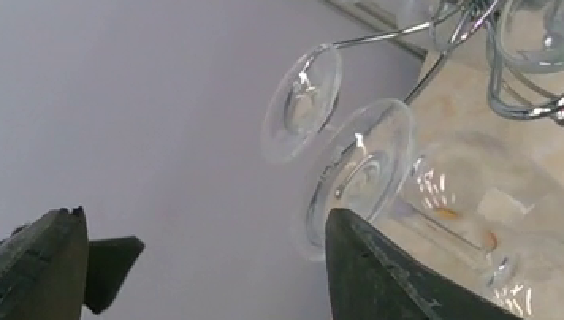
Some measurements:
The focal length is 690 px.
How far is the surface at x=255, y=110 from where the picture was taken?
1.008 m
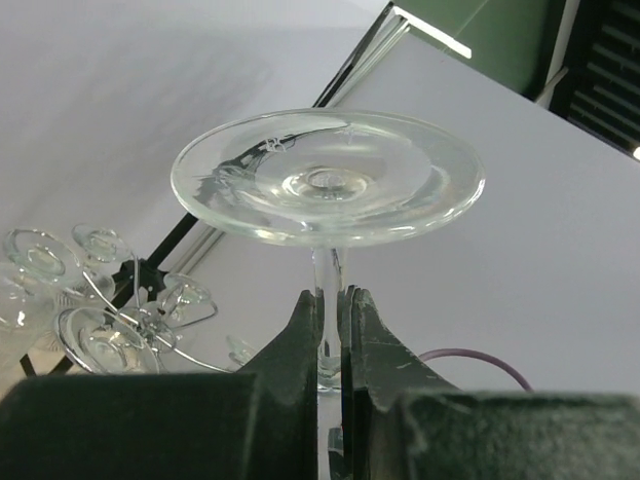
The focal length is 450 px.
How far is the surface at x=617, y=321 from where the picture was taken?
0.717 m
